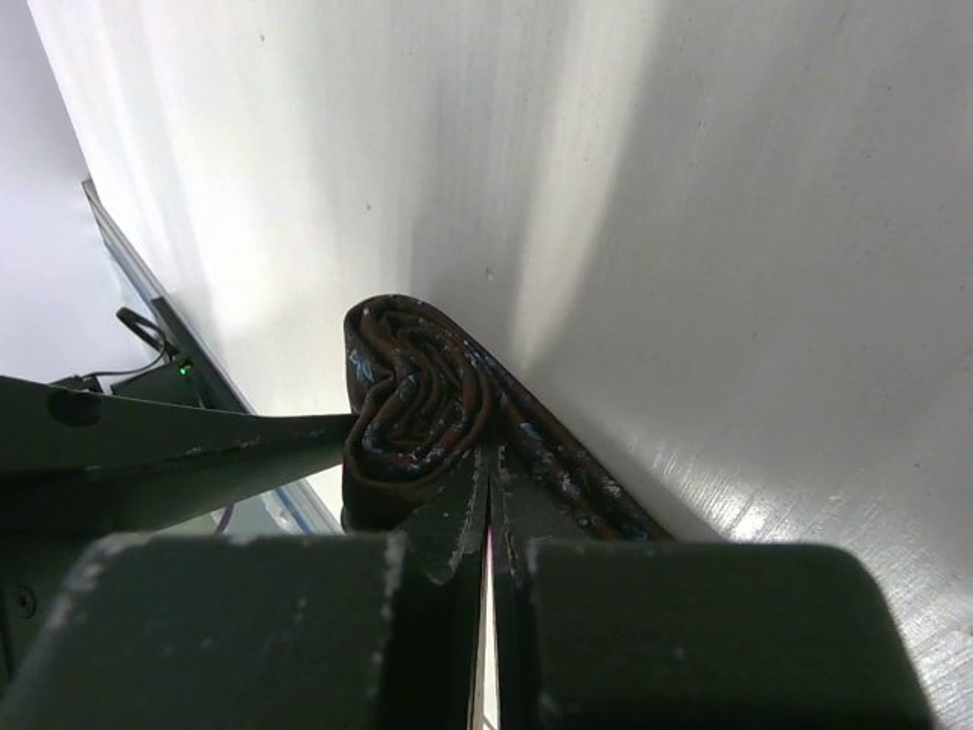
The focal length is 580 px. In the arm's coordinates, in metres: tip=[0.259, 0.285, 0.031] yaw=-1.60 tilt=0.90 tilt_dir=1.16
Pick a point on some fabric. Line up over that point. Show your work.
Fabric: at (431, 394)
Going straight down, the gripper lands at: (482, 451)
Offset right in the picture ≈ -0.014 m
Offset up in the picture ≈ 0.013 m
Picture right, in the arm's axes = (cos(yaw), sin(yaw)) = (cos(-1.60), sin(-1.60)) = (-0.029, -1.000)
Picture up, in the arm's axes = (-sin(yaw), cos(yaw)) = (1.000, -0.029)
Move = offset right * picture right + offset up * picture up = -0.014 * (-0.029, -1.000) + 0.013 * (1.000, -0.029) = (0.013, 0.014) m
Target = tip + move = (0.259, 0.285) + (0.013, 0.014) = (0.272, 0.299) m
Length of the move = sqrt(0.013^2 + 0.014^2) = 0.019 m
Lined up before moving (within 0.02 m)? 0.019 < 0.02, so yes
